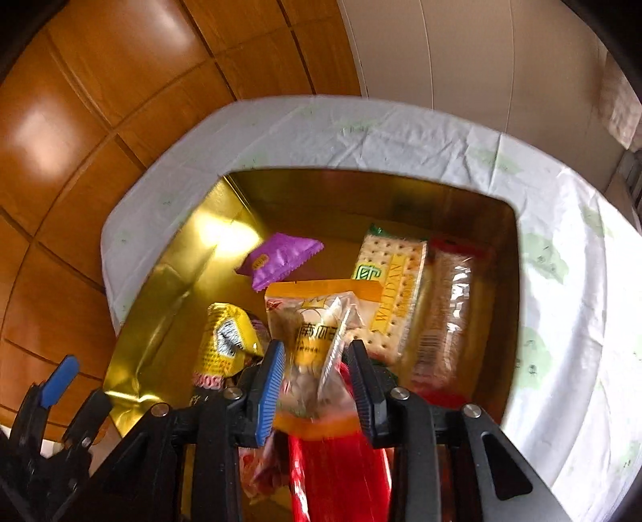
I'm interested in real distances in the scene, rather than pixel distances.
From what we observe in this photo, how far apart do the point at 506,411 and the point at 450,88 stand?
1299mm

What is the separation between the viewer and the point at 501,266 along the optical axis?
0.477ft

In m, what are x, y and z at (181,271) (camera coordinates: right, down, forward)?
(-0.134, -0.009, 0.222)

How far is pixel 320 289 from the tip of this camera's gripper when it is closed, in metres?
0.03

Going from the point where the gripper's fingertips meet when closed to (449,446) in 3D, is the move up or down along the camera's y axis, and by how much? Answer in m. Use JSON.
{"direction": "down", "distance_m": 0.020}

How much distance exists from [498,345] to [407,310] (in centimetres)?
6.6

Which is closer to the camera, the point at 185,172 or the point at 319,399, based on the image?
the point at 319,399

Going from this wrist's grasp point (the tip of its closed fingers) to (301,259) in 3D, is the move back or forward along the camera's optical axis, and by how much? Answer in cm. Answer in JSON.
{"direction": "forward", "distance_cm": 4.5}

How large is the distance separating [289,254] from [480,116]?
1252 mm

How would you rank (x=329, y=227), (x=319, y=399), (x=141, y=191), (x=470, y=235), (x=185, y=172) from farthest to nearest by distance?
(x=141, y=191)
(x=185, y=172)
(x=329, y=227)
(x=470, y=235)
(x=319, y=399)

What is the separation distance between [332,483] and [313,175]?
0.22m

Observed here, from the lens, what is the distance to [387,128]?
278 mm

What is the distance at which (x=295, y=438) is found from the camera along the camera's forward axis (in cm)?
11.0

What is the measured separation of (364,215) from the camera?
21.6 cm

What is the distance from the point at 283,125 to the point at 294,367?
396 mm

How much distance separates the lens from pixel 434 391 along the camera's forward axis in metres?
0.12

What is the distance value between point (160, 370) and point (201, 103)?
776mm

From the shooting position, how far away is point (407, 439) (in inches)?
2.14

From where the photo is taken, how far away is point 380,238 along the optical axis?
177 mm

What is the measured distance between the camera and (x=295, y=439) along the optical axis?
0.11 m

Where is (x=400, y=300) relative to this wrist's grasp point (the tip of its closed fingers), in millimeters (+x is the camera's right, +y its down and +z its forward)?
(53, -23, 22)

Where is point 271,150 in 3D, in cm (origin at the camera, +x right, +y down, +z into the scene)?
(-6.6, -19.1, 32.5)

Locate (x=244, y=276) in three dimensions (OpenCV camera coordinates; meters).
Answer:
(-0.067, -0.003, 0.224)

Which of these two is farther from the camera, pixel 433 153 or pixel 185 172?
pixel 185 172

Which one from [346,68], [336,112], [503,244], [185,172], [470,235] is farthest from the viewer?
[346,68]

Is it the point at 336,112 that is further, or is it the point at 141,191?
the point at 141,191

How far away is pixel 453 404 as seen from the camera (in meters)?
0.12
